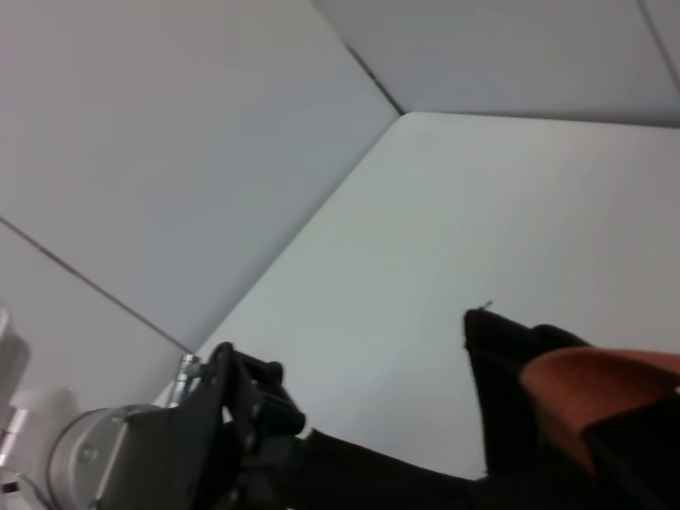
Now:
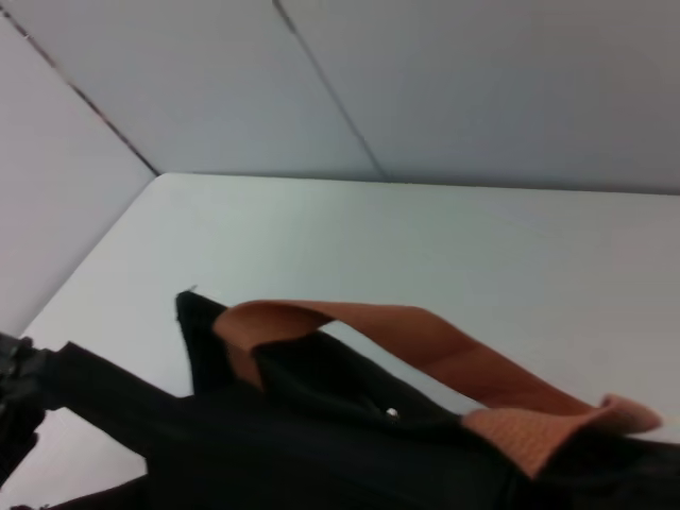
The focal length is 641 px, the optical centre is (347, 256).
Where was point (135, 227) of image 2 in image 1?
[377, 171]
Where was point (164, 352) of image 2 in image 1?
[406, 314]
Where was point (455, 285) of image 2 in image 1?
out of view
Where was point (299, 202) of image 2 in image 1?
[573, 150]
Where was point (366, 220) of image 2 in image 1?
[671, 178]
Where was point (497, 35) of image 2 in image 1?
out of view
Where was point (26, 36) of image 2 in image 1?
out of view
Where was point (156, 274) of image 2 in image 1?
[399, 225]
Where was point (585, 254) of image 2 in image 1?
out of view
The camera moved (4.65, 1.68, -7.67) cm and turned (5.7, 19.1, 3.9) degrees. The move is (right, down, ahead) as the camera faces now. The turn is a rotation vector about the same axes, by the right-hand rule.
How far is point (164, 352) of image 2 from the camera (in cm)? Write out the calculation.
Match in image 1: (406, 314)
Lens distortion: small
With the camera's turn undone = (406, 314) rotated by (-5.7, -19.1, -3.9) degrees = (195, 385)
Shift in y = 385 - 352 = 33 px
Pixels from centre = 385 - 256 = 129 px
Depth = (focal length · move down - pixels from centre · move ahead) / shift = (641 · 1.68 - 129 · (-7.67)) / 33 = (1076.88 - (-989.43)) / 33 = 2066.31 / 33 = 62.6 cm
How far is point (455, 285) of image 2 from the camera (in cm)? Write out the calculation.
Match in image 1: out of view, so can't triangulate
Estimated depth ≈ 49.2 cm
